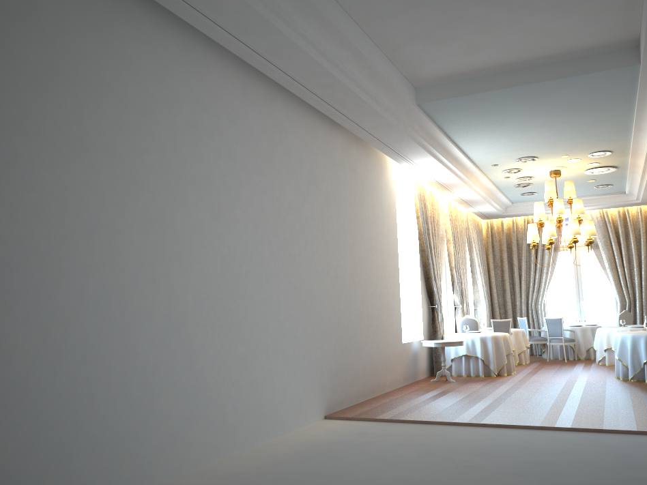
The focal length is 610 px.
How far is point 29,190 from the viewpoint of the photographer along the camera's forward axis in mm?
4172

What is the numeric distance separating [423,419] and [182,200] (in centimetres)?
413

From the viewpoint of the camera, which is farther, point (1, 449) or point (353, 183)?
point (353, 183)

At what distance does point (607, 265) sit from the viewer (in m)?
16.8

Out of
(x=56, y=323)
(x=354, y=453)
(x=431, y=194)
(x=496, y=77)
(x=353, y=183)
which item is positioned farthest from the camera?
(x=431, y=194)

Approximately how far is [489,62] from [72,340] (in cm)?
615

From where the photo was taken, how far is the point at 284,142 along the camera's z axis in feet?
25.0

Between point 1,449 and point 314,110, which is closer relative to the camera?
point 1,449

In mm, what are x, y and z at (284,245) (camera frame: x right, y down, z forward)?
(-479, 33, 7402)

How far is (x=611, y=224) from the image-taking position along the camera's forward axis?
1693cm

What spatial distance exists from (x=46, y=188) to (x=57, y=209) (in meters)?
0.17

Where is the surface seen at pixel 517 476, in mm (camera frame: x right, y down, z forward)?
(1600, 1928, 5002)

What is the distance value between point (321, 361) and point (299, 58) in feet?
12.9

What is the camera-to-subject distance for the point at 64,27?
4.56 meters

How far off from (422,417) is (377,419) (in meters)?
0.58

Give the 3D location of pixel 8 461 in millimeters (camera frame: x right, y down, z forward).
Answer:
(-2008, 1396, 3889)

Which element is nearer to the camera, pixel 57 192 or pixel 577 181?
pixel 57 192

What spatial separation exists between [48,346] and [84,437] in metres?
0.76

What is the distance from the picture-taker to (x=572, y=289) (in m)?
23.6

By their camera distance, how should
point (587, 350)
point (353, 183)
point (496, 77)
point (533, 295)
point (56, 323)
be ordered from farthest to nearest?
point (533, 295) > point (587, 350) > point (353, 183) > point (496, 77) > point (56, 323)

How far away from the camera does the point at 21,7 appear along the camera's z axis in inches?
166

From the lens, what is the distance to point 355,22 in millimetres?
6723

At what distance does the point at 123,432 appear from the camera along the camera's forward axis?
4.79 meters
